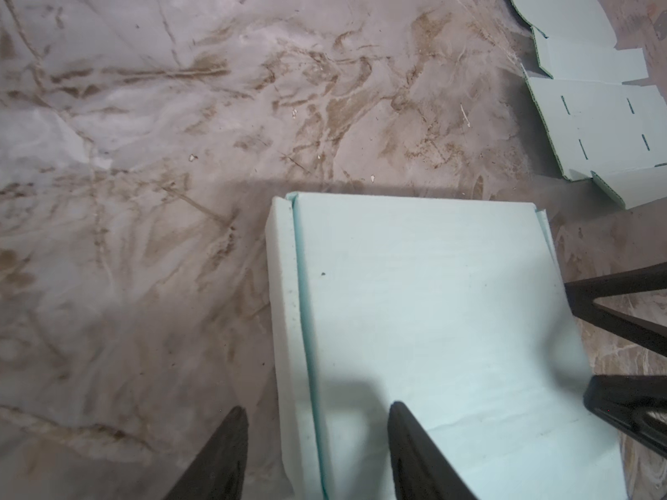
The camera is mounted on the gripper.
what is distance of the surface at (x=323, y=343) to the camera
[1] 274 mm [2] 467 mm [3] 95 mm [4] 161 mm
3
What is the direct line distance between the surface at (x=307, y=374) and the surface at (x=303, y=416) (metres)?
0.012 m
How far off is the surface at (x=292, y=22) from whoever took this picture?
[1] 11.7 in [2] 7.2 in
2
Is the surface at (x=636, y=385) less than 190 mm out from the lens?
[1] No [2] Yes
2
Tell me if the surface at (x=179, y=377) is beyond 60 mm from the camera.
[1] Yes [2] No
1
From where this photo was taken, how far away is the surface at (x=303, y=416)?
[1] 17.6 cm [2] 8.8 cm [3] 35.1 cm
2
